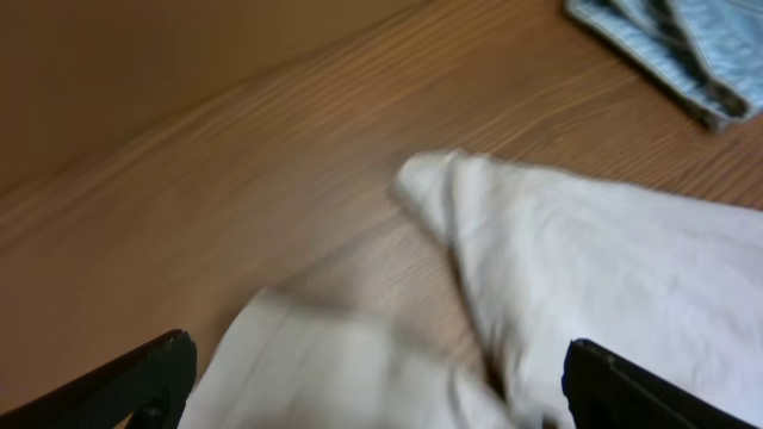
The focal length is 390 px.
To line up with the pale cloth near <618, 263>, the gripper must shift right.
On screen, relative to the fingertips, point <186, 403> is lower.
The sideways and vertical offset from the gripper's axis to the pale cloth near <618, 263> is 19.0 centimeters right and 9.9 centimeters down.
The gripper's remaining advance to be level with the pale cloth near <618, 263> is 19.1 centimeters.
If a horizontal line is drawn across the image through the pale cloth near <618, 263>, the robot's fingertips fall below it.
